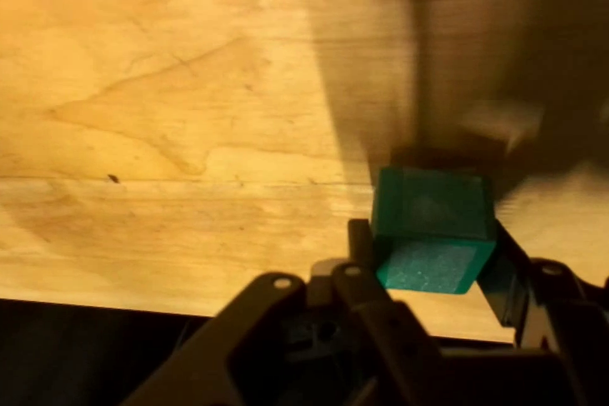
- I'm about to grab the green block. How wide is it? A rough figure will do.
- 4 centimeters
